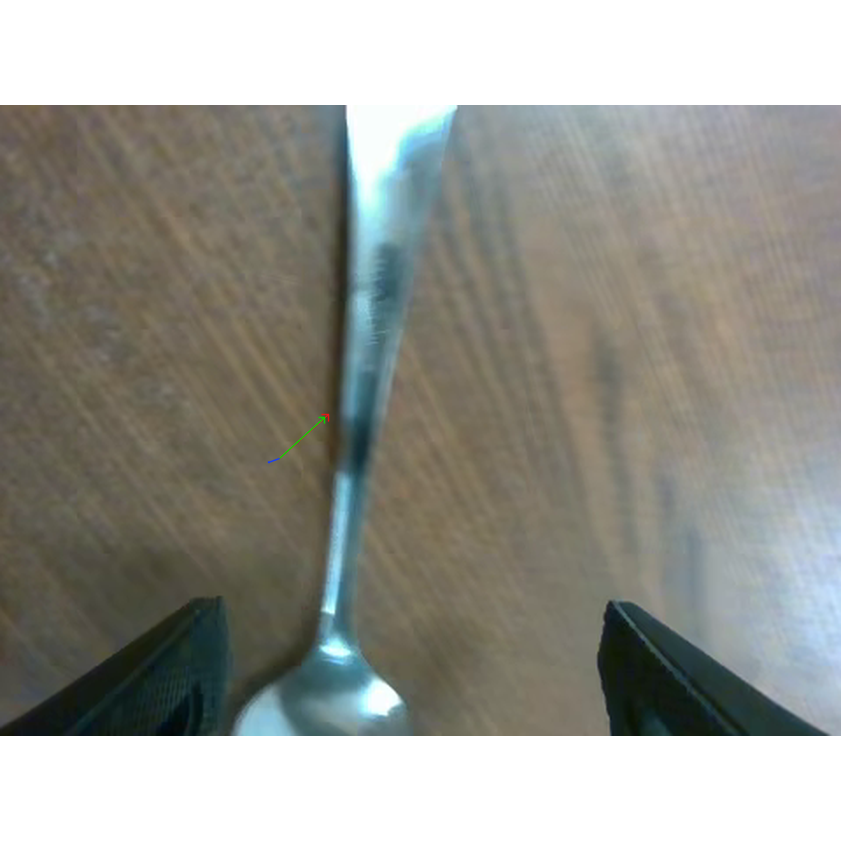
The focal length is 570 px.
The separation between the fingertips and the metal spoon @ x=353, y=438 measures four centimetres.
